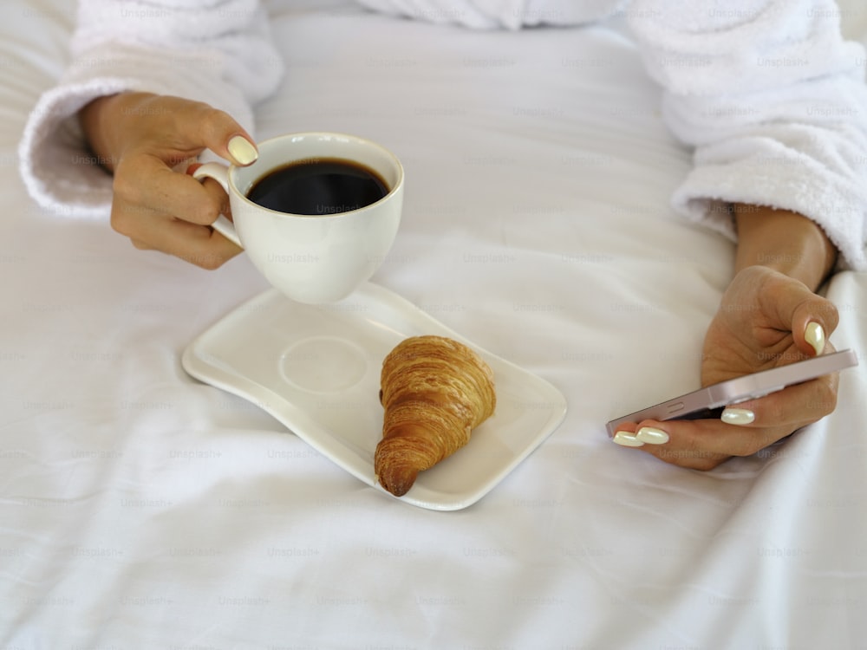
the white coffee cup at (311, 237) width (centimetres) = 9.5
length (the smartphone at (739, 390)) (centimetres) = 13.4
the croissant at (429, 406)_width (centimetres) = 5.8
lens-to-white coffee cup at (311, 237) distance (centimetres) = 59.5
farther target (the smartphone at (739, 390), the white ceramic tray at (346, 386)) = white ceramic tray
